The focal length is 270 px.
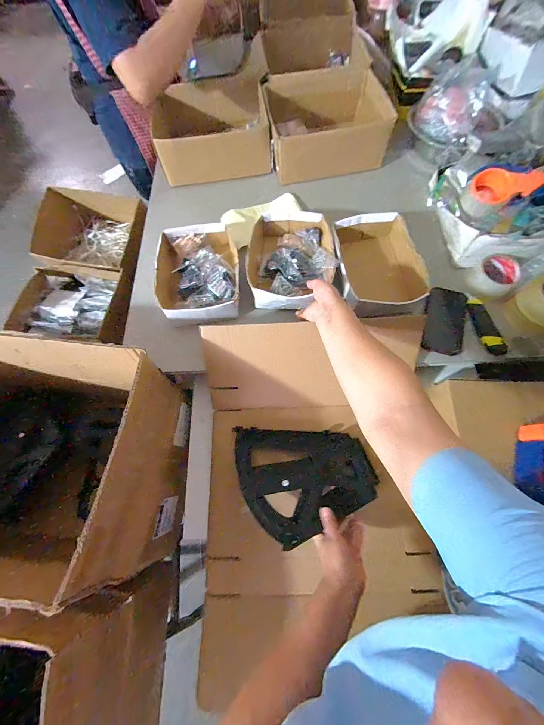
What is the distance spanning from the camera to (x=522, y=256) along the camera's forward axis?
61.8 cm

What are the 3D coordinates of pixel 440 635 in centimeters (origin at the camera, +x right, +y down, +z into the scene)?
(13.1, 21.2, 21.1)

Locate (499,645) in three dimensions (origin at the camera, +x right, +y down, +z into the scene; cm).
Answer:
(14.5, 18.0, 17.3)

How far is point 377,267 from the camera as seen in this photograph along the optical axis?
70.3 centimetres

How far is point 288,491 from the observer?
0.533 m

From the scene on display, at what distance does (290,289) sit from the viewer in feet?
2.086

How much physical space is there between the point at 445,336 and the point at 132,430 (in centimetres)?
71.3

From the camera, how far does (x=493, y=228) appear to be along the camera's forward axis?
59.5cm

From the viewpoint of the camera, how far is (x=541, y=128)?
647mm

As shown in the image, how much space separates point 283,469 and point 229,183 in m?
0.829

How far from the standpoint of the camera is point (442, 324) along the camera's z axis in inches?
24.29

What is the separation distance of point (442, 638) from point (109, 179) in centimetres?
296.3

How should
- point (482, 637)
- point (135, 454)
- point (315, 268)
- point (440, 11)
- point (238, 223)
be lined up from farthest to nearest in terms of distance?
point (440, 11), point (238, 223), point (315, 268), point (135, 454), point (482, 637)

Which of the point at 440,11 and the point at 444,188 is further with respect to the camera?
the point at 440,11

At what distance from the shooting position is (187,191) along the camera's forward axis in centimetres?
82.1

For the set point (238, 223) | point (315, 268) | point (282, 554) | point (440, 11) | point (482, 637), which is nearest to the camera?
point (482, 637)

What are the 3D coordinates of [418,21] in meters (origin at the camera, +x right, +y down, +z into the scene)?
(0.483, -1.128, 0.899)

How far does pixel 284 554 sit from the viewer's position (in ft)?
1.634

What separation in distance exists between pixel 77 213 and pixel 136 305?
621mm

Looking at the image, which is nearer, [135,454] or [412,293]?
[135,454]

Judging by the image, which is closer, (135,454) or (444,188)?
(135,454)

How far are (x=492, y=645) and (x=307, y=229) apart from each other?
724mm

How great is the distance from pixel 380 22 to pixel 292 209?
83.5cm
